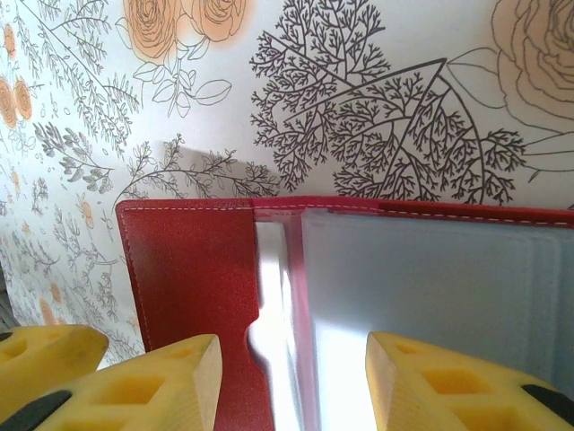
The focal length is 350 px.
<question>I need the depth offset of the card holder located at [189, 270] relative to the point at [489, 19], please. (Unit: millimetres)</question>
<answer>55 mm.</answer>
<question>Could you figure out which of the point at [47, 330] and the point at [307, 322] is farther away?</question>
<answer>The point at [47, 330].</answer>
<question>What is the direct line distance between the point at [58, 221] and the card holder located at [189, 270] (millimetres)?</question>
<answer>194 mm.</answer>
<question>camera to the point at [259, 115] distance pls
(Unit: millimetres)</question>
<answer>118 mm.</answer>
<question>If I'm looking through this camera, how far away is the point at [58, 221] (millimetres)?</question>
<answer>264 mm.</answer>
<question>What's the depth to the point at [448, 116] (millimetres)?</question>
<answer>83 mm.</answer>
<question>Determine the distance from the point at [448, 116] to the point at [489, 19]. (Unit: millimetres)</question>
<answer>21 mm.</answer>
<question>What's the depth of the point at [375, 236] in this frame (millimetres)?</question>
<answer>92 mm.</answer>
